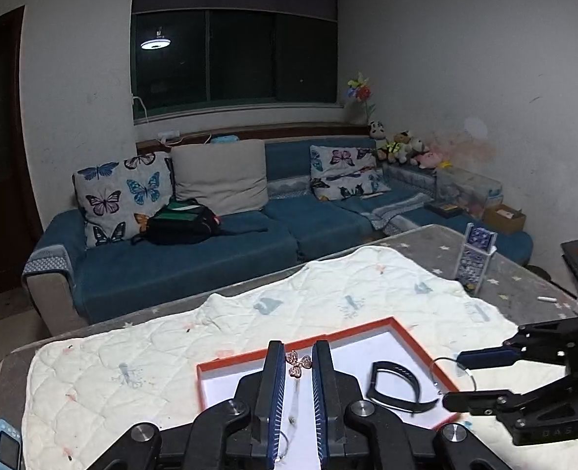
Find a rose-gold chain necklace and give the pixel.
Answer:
[299, 364]

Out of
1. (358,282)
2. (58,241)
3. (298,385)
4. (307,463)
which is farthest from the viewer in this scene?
(58,241)

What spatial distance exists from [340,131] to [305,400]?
256.9cm

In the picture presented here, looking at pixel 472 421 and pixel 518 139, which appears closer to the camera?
pixel 472 421

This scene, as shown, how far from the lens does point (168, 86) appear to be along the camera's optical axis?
2.23 m

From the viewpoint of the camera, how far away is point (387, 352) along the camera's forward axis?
1.309ft

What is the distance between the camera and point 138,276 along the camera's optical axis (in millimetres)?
1201

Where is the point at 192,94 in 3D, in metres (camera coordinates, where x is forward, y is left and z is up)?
(2.370, 0.852, 1.259)

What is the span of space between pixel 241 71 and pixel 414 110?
5.151 feet

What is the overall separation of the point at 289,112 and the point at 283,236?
1.69 metres

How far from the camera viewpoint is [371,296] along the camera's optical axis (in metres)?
0.52

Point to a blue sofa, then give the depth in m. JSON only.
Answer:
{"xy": [204, 248], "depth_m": 1.428}

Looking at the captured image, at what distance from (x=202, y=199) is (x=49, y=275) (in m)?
1.02

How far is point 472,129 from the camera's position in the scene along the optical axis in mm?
1795

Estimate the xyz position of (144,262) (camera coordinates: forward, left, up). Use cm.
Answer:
(130.7, 68.2, -11.4)

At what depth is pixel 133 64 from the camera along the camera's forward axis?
2000 millimetres

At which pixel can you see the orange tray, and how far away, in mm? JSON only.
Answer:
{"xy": [222, 366], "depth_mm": 357}

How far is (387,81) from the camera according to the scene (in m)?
2.38

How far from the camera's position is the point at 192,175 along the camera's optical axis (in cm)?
176.8

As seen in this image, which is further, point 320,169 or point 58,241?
point 320,169
